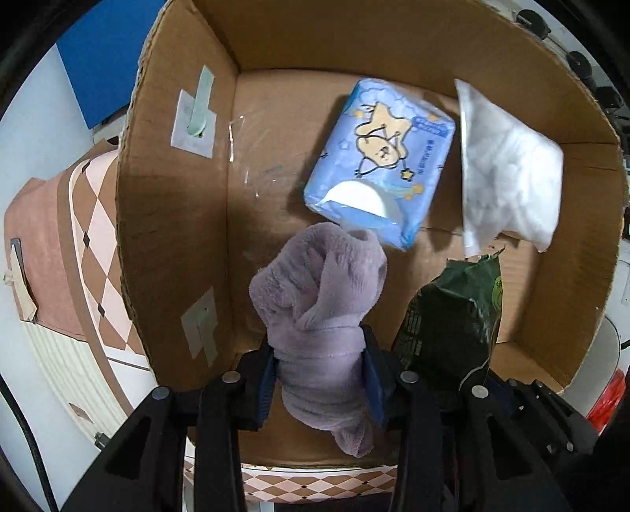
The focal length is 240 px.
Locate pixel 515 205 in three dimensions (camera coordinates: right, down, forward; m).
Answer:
(0.127, -0.039, 0.112)

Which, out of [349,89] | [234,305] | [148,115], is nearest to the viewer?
[148,115]

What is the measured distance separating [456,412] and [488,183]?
0.13 meters

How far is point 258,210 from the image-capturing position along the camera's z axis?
0.16 meters

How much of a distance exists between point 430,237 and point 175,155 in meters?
0.17

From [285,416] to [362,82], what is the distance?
8.58 inches

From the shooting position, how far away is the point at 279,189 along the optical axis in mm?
156

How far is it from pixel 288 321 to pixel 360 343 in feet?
0.10

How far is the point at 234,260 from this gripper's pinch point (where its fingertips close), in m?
0.08

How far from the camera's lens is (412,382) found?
0.07m

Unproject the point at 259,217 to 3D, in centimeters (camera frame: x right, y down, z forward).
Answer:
(-4.0, -3.5, 16.1)

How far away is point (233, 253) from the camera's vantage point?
0.551 ft

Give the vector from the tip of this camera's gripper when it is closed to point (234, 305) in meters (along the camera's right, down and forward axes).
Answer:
(-0.064, -0.005, 0.050)

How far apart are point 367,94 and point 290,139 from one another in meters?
0.06

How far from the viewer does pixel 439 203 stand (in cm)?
16.2

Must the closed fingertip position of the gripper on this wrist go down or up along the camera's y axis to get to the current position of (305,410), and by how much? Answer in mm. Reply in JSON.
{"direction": "down", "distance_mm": 27}

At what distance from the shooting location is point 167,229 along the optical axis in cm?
9.3

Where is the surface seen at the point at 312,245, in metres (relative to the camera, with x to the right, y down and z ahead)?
(-0.002, -0.009, 0.095)

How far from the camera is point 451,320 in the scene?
3.29 inches

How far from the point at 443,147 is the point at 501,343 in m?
0.23

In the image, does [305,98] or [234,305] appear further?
[234,305]

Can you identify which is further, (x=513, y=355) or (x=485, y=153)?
(x=513, y=355)

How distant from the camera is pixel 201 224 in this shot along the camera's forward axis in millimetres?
124

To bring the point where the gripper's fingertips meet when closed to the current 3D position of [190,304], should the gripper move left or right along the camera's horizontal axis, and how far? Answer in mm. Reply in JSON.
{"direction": "left", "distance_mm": 68}

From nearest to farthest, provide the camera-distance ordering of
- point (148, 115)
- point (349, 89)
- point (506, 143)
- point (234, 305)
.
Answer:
point (148, 115) < point (506, 143) < point (349, 89) < point (234, 305)

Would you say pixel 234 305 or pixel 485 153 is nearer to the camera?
pixel 485 153

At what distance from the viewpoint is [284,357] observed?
92 millimetres
